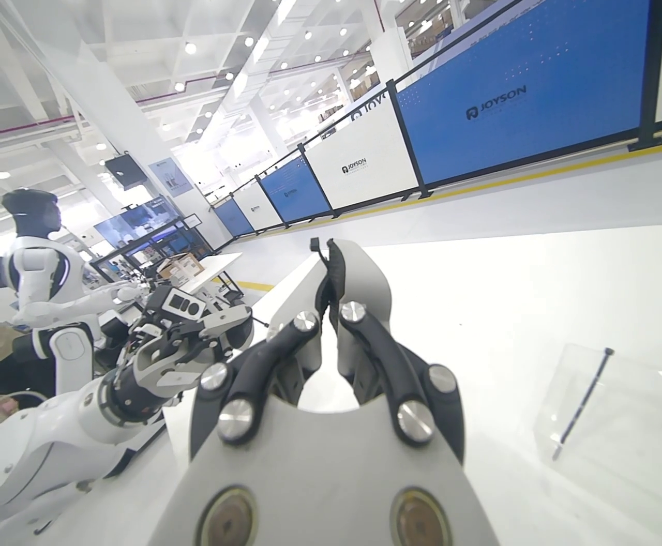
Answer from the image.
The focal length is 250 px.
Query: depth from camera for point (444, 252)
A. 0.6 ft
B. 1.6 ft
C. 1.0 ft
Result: B
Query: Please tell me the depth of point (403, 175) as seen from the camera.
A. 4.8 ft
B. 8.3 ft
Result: B
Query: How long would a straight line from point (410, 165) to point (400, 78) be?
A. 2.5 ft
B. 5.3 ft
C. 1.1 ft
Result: A
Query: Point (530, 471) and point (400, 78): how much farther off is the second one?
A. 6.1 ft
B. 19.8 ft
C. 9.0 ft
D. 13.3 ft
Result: A
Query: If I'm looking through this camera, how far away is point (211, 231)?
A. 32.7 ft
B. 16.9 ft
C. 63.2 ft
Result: B
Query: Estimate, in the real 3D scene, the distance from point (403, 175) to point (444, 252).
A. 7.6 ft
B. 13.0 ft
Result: A
